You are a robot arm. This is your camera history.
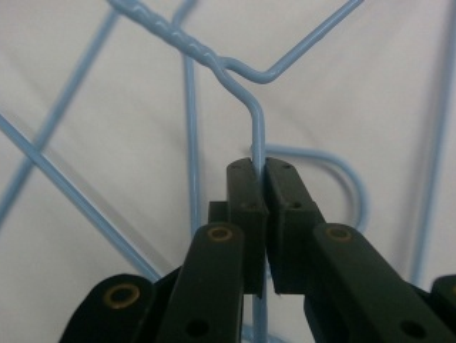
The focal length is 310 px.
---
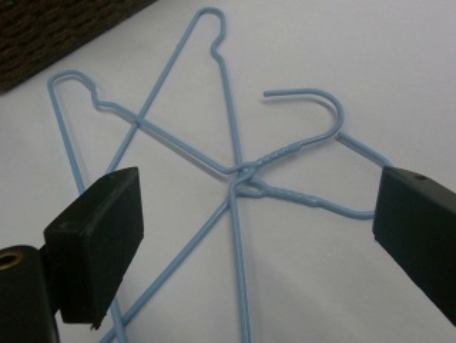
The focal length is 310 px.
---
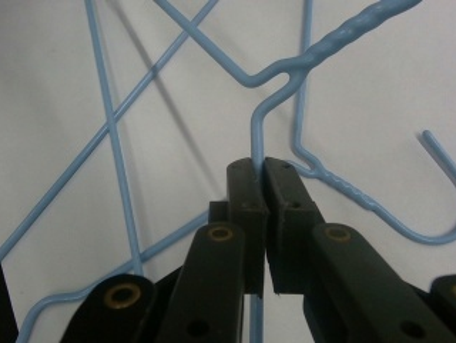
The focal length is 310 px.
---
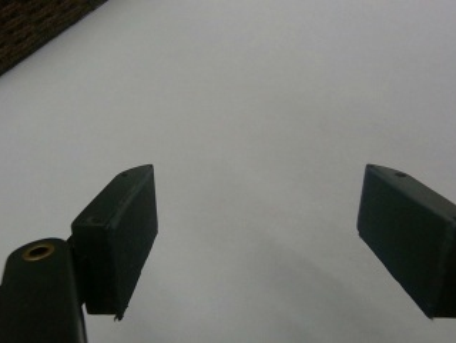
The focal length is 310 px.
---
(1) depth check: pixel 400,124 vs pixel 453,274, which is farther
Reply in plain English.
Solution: Pixel 400,124, it's more distant.
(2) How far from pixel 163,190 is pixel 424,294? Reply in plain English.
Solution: It comes to 14.9 cm.
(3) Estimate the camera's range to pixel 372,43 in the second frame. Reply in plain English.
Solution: The depth is 26.4 cm.
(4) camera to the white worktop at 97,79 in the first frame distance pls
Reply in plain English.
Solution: The camera is 16.4 cm from the white worktop at 97,79 in the first frame.
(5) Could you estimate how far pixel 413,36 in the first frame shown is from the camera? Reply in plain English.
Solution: 17.9 cm.
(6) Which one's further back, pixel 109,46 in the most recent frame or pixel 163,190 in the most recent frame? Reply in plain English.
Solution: That's pixel 109,46 in the most recent frame.
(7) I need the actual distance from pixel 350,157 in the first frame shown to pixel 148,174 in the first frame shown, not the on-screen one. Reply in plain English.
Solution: It's about 10.2 cm.
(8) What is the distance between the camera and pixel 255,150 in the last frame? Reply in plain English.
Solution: Depth: 19.4 cm.
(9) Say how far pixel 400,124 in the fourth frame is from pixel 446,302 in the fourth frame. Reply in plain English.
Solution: The distance is about 13.6 cm.
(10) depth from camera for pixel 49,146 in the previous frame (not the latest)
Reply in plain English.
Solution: I'd say 18.3 cm.
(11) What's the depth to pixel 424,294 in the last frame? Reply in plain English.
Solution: Estimated at 7.3 cm.
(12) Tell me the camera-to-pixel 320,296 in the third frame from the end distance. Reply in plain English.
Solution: 16.8 cm from the camera.
